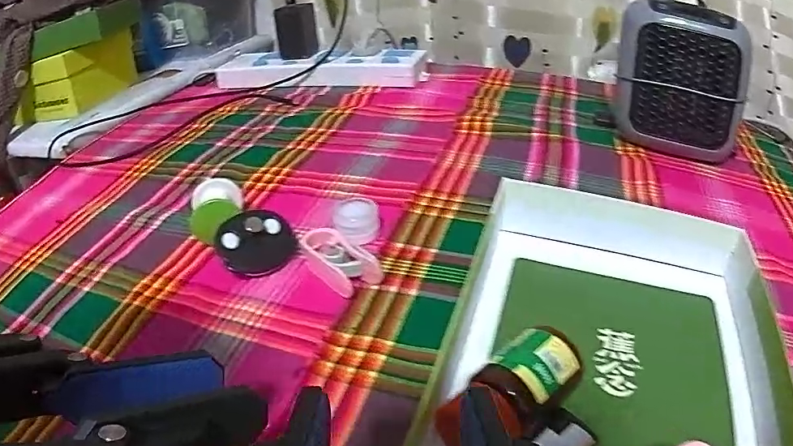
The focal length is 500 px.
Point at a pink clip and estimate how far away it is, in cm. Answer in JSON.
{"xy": [332, 256], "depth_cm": 26.9}
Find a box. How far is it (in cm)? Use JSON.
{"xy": [89, 26], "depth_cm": 51.3}
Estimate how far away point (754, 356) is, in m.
0.190
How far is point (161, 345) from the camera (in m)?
0.235
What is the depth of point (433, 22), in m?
0.722
